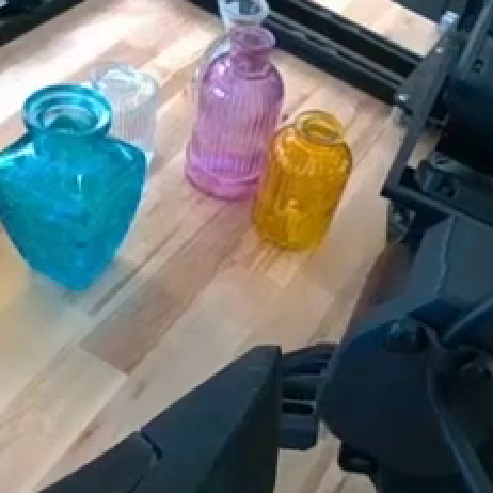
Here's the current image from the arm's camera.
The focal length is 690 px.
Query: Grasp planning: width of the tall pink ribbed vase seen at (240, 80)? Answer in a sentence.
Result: The tall pink ribbed vase seen at (240, 80) is approximately 5.6 centimeters in width.
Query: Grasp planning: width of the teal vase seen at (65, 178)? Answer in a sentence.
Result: The teal vase seen at (65, 178) is approximately 7.9 centimeters in width.
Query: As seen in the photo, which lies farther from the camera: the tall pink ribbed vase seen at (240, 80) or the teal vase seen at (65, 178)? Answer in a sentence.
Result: As for the tall pink ribbed vase seen at (240, 80) and the teal vase seen at (65, 178), the farther away is the tall pink ribbed vase.
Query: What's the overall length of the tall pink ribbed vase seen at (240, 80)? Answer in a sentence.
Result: The span of the tall pink ribbed vase seen at (240, 80) along its longest direction is 12.8 centimeters.
